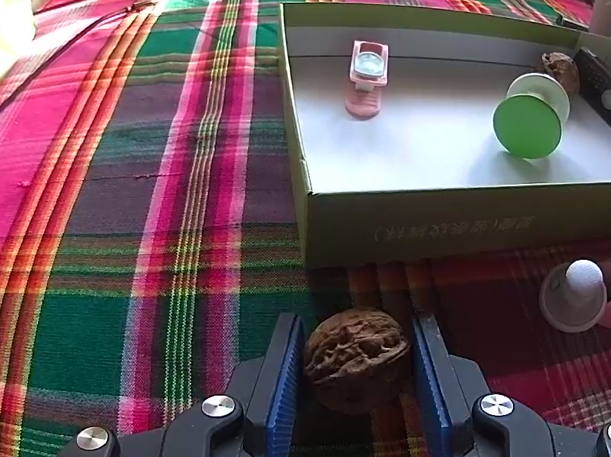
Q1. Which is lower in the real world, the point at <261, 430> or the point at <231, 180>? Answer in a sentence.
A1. It's the point at <231, 180>.

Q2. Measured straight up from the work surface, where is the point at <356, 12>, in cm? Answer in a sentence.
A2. It's 3.1 centimetres up.

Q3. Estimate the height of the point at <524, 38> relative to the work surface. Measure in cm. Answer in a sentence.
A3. It's 2.4 centimetres up.

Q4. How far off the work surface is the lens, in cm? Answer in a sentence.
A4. The camera is at 12.3 centimetres.

